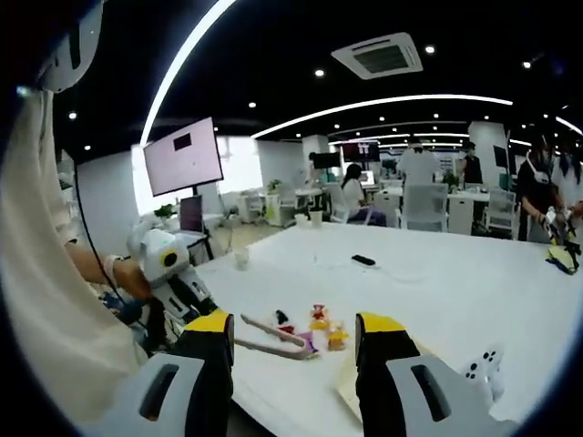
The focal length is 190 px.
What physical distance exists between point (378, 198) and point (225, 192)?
3.979m

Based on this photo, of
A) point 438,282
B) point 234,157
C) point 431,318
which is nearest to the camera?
point 431,318

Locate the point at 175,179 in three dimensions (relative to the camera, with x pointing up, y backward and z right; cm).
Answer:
(27.2, -95.5, -70.7)

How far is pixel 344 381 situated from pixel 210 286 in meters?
0.608

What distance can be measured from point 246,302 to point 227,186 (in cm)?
501.1

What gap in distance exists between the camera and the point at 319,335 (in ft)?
1.367

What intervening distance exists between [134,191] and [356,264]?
463.8 cm

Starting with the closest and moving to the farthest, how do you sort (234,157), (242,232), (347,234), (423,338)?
(423,338)
(347,234)
(242,232)
(234,157)

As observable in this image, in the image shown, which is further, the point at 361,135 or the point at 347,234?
the point at 361,135

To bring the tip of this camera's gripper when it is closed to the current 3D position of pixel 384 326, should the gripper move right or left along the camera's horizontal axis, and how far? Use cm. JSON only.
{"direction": "right", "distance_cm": 3.2}

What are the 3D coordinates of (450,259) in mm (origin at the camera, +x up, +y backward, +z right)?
(-144, -613, 657)

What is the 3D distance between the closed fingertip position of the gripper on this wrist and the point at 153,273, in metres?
0.206

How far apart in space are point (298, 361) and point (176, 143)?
1.150m

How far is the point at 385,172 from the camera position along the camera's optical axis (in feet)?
15.314

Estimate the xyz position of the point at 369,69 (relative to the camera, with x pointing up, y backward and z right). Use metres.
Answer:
(2.028, -1.741, 0.958)

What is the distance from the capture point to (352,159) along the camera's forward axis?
9.419ft

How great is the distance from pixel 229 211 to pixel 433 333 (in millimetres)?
5308

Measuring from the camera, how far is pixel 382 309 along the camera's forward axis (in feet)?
1.516

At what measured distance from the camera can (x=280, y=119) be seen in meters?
4.651

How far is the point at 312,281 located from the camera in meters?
0.671

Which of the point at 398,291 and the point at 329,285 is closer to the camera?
the point at 398,291

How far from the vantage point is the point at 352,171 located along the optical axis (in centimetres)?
227.5

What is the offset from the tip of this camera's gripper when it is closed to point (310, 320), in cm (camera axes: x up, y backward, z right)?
(-19.9, -35.0, 2.9)

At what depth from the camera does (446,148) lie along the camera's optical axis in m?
4.423

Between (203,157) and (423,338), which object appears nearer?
(423,338)

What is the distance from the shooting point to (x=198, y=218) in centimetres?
104.0

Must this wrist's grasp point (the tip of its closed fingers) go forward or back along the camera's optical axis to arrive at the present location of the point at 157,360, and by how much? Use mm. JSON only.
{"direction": "back", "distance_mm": 82}
